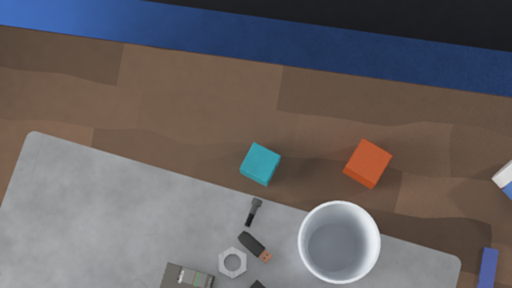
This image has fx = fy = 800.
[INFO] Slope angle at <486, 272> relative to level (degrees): 0
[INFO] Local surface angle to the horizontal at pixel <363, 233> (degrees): 81
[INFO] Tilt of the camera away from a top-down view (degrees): 12
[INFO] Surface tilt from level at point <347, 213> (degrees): 81
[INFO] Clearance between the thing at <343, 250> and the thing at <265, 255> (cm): 3.8
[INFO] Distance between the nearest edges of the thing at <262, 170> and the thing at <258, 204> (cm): 1.9
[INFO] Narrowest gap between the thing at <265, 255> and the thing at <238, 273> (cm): 0.6
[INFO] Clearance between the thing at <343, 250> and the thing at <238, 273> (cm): 6.7
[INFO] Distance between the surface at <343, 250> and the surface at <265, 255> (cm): 9.2
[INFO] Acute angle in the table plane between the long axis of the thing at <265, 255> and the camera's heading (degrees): 49
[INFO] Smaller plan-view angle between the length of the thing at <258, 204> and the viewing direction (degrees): 22
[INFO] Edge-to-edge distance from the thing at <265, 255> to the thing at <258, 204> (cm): 0.6
